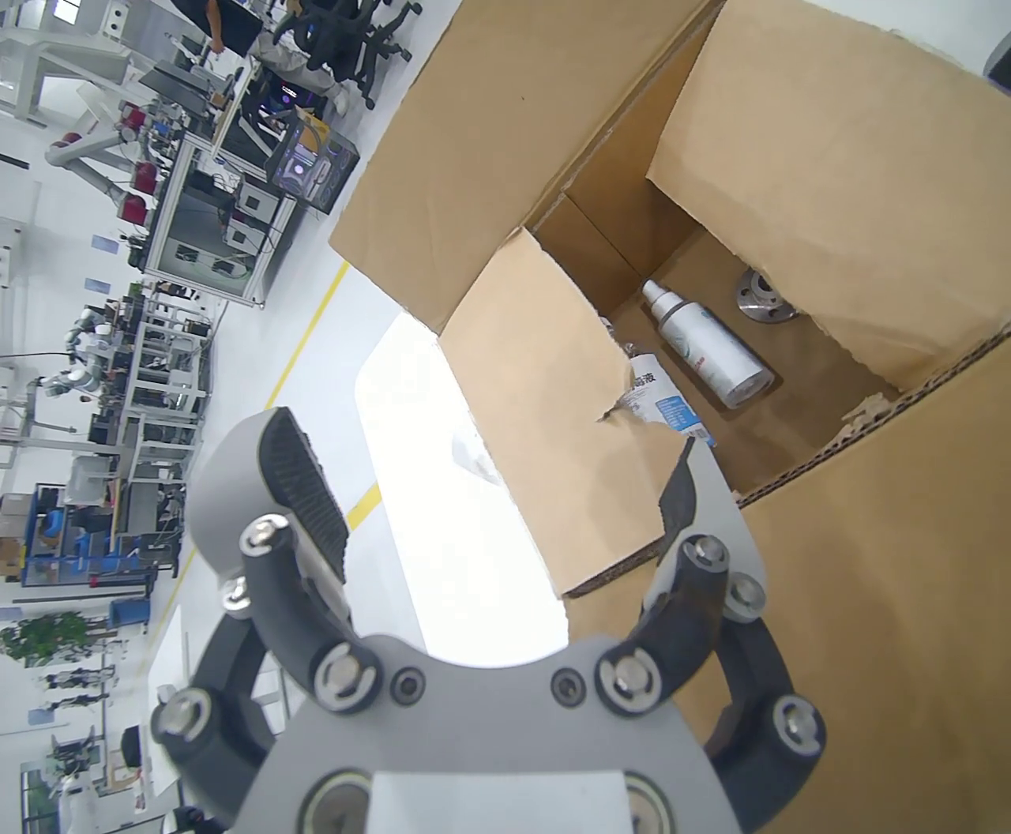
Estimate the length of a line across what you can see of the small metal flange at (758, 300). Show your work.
True span ≈ 4.6 cm
Endpoints: (739, 281), (780, 322)
Span in pixels = √((780 - 739)² + (322 - 281)²) = 58 px
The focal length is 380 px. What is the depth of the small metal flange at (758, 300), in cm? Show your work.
Depth = focal length × true span / span in pixels = 380 × 4.6 / 58 = 30.1 cm
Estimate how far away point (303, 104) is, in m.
2.96
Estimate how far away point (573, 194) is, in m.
0.27
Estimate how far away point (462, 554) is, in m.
0.49
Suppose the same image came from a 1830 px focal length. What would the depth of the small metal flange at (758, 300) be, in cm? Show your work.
Depth = focal length × true span / span in pixels = 1830 × 4.6 / 58 = 145.1 cm
